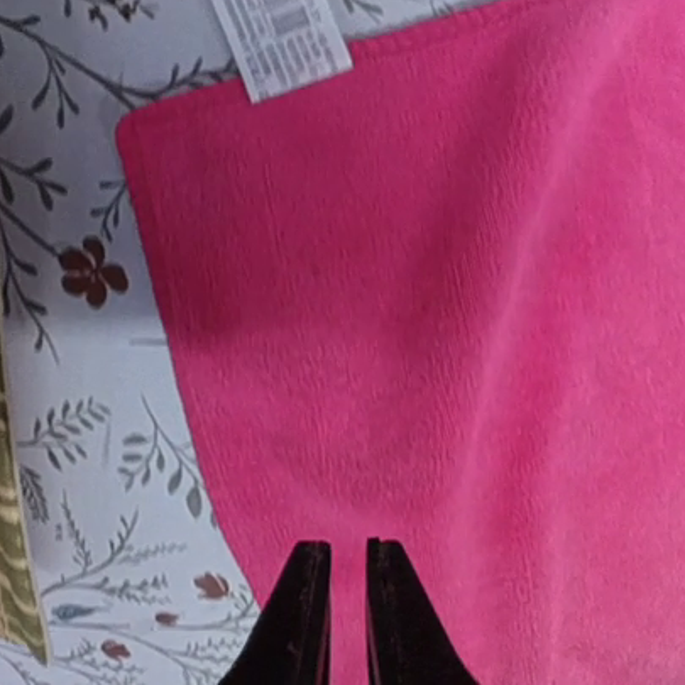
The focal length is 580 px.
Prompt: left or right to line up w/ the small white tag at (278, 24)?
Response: Left.

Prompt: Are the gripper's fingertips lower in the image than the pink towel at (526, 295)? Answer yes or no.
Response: Yes.

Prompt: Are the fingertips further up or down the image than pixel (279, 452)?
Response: Down.

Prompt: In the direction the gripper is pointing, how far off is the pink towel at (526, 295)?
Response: About 6.5 cm.

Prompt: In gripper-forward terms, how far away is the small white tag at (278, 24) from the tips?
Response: About 7.9 cm.

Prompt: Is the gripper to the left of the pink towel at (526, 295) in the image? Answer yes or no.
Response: Yes.

